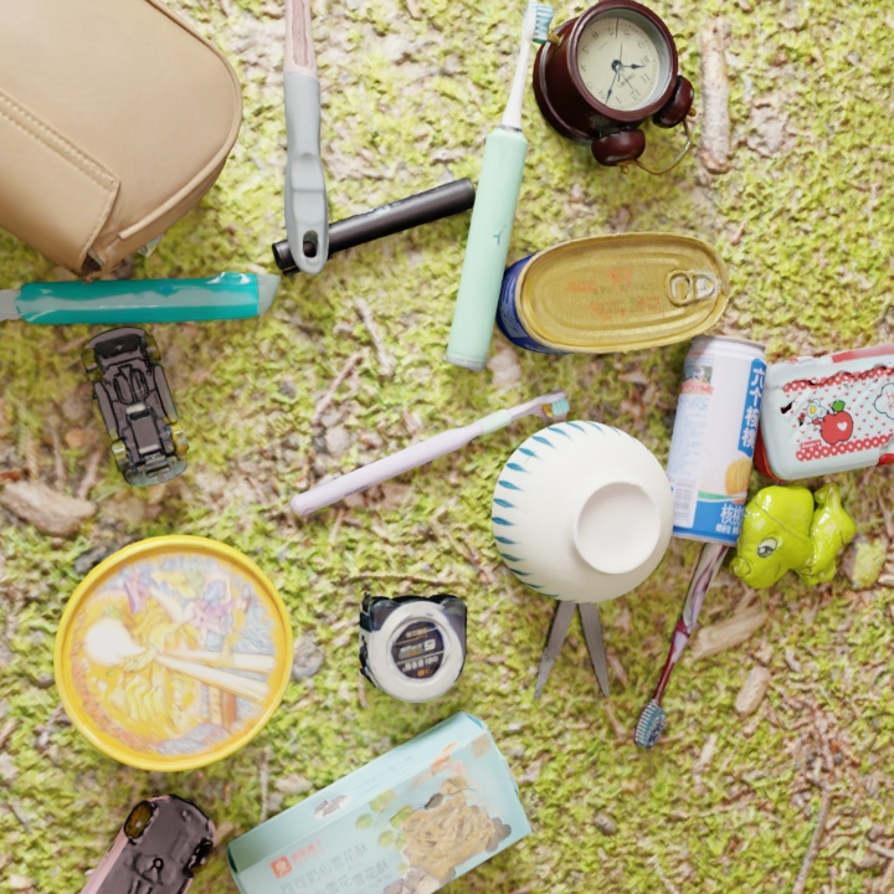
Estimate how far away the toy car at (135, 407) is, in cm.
65.0
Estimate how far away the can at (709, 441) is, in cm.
75.4
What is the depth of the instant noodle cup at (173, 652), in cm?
62.3
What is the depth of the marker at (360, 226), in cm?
69.7
